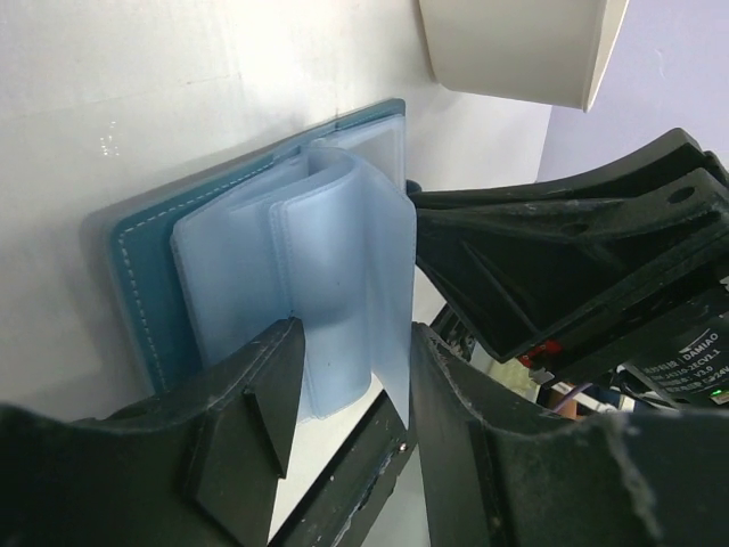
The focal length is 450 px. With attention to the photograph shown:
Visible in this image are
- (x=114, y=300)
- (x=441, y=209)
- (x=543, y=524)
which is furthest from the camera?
(x=441, y=209)

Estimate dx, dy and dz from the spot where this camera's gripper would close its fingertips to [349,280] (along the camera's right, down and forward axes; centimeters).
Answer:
(-0.3, -1.5, 0.8)

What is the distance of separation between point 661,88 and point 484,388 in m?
0.641

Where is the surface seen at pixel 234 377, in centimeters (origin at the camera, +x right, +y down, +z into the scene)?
(-2.8, 2.1, 9.2)

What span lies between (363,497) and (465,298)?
214 millimetres

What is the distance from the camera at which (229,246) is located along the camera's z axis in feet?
0.412

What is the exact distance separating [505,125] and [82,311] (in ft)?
1.258

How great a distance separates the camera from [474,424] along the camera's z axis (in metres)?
0.064

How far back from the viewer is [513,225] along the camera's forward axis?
0.567ft

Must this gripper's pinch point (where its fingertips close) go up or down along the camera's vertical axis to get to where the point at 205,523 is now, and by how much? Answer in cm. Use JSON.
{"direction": "down", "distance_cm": 2.2}

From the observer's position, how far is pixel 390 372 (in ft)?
0.577

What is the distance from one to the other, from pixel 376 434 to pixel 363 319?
0.187 m

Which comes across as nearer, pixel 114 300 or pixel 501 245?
pixel 114 300

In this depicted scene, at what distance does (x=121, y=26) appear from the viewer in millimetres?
95

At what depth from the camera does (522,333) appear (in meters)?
0.189

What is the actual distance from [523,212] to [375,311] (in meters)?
0.072

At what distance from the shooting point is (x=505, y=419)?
7.0 cm

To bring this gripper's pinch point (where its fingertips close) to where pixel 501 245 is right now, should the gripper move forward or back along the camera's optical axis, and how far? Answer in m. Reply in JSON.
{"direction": "forward", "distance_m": 0.029}

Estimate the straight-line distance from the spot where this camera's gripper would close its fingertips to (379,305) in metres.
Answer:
0.018

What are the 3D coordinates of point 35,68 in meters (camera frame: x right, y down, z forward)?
(-0.064, -0.040, 0.084)

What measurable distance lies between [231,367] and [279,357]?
0.052 feet

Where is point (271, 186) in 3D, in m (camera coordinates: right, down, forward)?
(-0.030, -0.028, 0.139)

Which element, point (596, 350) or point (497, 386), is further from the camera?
point (596, 350)

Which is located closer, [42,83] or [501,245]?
[42,83]

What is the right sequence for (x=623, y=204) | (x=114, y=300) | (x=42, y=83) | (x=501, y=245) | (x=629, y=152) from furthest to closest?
(x=629, y=152), (x=501, y=245), (x=623, y=204), (x=114, y=300), (x=42, y=83)

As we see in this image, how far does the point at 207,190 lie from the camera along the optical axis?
123 mm

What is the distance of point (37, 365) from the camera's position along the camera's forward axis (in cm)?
9.9
